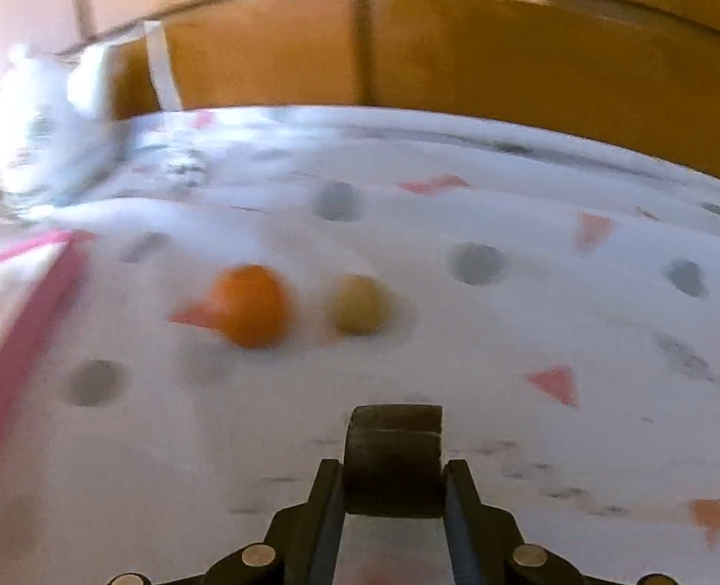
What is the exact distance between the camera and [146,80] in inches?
17.44

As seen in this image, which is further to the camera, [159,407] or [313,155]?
[313,155]

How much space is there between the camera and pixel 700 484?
0.13 m

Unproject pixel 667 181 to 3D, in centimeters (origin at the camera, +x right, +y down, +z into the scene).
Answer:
(26.2, -10.7, 30.5)

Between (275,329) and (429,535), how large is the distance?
0.11 metres

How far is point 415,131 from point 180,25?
0.957 feet

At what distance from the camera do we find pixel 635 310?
0.21 metres

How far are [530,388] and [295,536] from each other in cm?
13.0

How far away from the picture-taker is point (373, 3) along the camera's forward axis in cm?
33.5

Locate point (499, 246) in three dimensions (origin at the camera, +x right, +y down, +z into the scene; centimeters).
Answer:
(8.1, -2.8, 24.7)

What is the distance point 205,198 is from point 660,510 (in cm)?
32.4

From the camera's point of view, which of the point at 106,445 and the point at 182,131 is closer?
the point at 106,445

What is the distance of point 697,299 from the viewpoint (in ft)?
0.68

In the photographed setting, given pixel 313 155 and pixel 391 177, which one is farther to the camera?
pixel 313 155

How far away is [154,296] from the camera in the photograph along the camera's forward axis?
234mm

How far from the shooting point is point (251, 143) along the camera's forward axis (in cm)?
40.7

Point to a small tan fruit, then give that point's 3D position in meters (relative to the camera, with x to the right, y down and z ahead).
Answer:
[357,303], at (-0.001, 0.005, 0.202)

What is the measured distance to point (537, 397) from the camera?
0.564 feet
